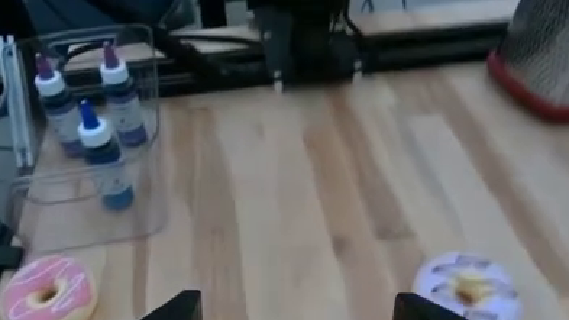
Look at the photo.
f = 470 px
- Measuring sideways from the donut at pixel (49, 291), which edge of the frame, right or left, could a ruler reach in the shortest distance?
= left
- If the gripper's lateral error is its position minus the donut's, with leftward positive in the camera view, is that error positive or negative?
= negative
